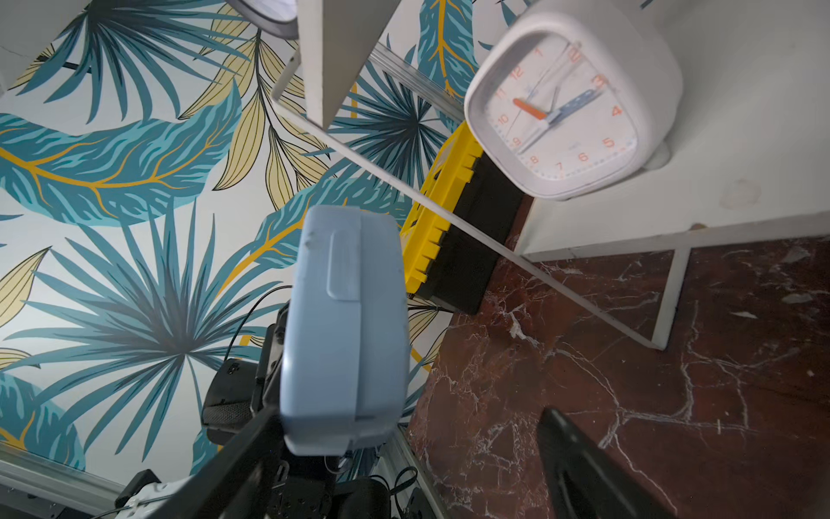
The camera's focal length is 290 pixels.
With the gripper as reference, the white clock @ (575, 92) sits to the right.
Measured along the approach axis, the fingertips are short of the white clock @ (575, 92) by 10.2cm.
